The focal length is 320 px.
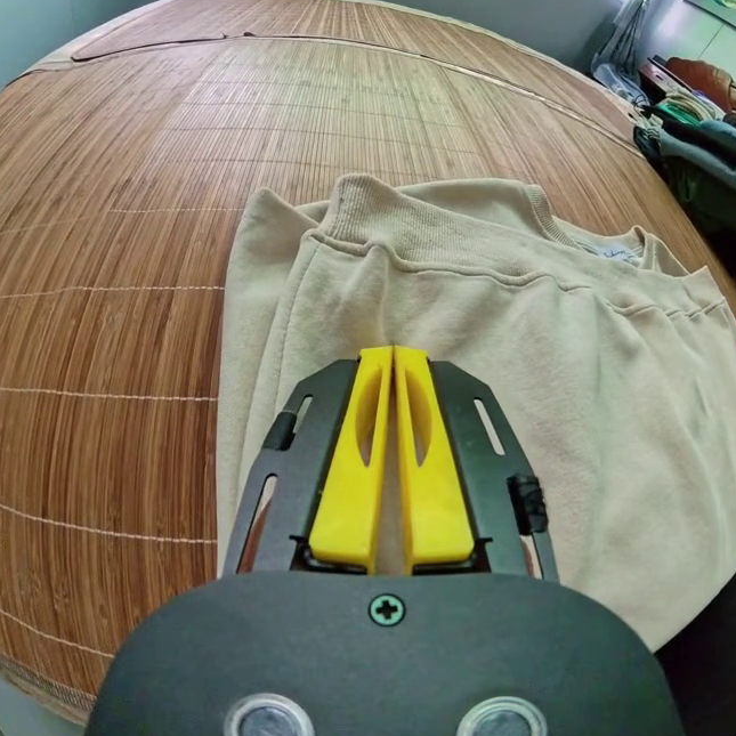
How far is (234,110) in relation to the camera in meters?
0.253

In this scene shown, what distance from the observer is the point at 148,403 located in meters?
0.148

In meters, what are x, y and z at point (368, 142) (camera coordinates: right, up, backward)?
(-0.003, 0.216, -0.265)

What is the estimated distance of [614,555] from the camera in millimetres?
139

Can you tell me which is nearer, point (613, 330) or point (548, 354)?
point (548, 354)

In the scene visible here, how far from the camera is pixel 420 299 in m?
0.184

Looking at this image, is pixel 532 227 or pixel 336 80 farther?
pixel 336 80

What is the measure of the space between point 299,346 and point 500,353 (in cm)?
11.3

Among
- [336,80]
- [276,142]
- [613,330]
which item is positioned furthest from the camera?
[336,80]

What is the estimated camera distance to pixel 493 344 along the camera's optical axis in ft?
0.590

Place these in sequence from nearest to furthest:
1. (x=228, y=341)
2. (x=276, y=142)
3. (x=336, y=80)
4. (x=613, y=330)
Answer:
(x=228, y=341)
(x=613, y=330)
(x=276, y=142)
(x=336, y=80)

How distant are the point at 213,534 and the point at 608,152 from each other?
0.816 metres

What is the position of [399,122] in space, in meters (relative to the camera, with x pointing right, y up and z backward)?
(0.031, 0.267, -0.290)

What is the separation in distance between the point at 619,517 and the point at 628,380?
0.103 metres

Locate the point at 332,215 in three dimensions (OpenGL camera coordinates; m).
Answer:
(-0.023, 0.095, -0.187)

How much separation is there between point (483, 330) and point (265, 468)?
5.78 inches

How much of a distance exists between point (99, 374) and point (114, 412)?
2.6 centimetres

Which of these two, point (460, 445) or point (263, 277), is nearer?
point (460, 445)

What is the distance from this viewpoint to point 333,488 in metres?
0.075

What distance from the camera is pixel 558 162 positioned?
0.347 metres

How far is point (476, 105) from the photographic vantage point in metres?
0.357

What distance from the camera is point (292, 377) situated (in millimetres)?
150

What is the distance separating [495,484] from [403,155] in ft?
0.980
